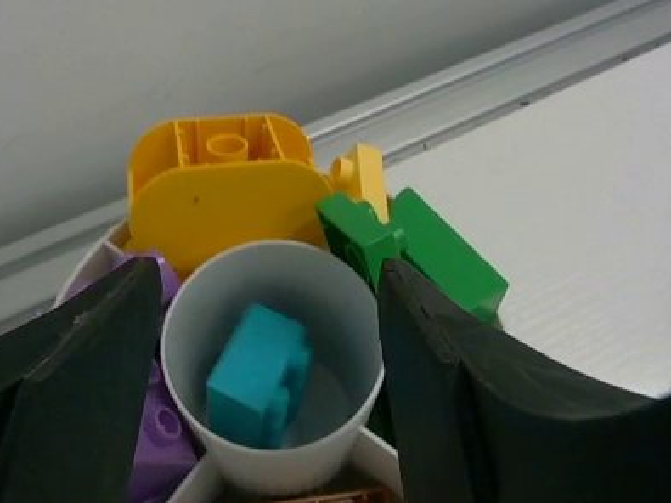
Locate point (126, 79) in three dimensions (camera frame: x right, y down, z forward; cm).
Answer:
(-10.2, -8.4, 31.2)

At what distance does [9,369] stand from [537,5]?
0.426 meters

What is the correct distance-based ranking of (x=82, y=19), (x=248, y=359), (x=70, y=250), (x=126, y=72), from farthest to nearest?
(x=70, y=250) → (x=126, y=72) → (x=82, y=19) → (x=248, y=359)

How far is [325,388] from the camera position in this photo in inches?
8.68

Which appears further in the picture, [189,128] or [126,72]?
[126,72]

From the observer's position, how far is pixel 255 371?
0.608 ft

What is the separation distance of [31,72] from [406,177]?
0.190 meters

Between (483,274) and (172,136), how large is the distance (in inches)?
4.08

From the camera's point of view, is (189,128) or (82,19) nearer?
(189,128)

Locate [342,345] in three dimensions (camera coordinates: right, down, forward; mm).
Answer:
(2, 29, 209)

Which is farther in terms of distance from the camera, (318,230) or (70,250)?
(70,250)

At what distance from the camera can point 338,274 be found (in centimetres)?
19.3

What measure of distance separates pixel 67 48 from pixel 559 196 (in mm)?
252

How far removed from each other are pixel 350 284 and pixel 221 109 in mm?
205

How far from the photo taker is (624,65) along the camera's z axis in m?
0.398

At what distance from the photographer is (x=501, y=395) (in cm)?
7.3

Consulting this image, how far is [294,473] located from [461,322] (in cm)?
10.1

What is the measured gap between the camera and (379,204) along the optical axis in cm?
20.6

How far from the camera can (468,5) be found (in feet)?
1.301

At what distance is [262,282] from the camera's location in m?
0.202

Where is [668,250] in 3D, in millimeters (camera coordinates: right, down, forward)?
(163, -1, 337)

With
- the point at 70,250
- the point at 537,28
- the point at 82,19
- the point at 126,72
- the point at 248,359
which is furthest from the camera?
the point at 537,28

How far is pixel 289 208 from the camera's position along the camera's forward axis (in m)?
0.200
